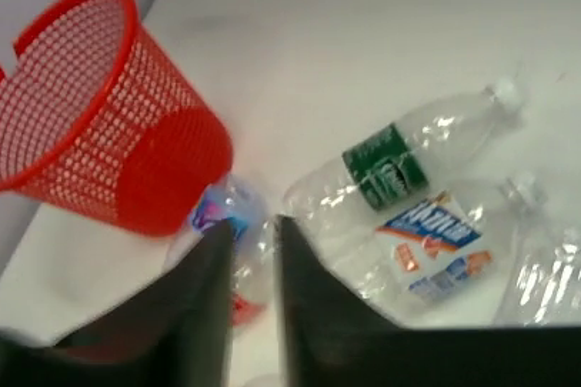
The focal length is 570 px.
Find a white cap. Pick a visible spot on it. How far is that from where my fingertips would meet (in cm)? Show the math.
Where the fingertips would meet: pixel (255, 228), depth ~ 14.9 cm
White cap: pixel (508, 94), depth ~ 47.5 cm
Forward = object depth - fingertip depth = 47.5 - 14.9 = 32.6 cm
Right of the fingertips ~ 20.2 cm
Down from the fingertips ~ -7.0 cm
Distance = sqrt(forward**2 + right**2 + down**2) = sqrt(32.6**2 + 20.2**2 + (-7.0)**2) = 39.0 cm
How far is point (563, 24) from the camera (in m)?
0.525
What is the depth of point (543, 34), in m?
0.531
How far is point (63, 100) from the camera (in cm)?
67.6
